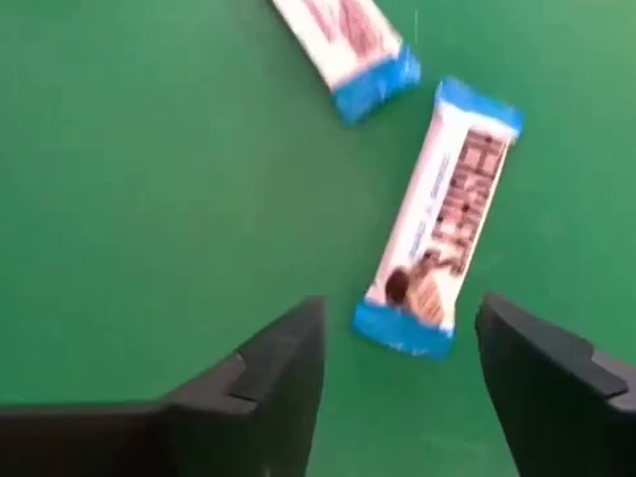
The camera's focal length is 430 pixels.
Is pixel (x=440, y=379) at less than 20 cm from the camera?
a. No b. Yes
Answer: b
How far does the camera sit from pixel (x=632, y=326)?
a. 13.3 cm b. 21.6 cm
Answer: a
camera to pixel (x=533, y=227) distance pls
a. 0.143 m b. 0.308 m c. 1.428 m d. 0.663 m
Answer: a
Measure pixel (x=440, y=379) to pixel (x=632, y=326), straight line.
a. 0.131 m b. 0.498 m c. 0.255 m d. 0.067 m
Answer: d
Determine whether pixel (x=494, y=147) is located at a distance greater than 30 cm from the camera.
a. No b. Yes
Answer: a
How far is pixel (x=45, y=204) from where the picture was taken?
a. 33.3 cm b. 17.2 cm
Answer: b
